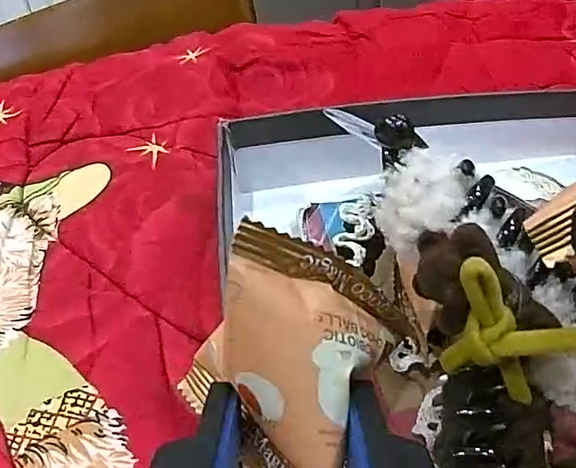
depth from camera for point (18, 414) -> 174 mm
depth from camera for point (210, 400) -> 108 mm
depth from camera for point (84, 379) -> 184 mm
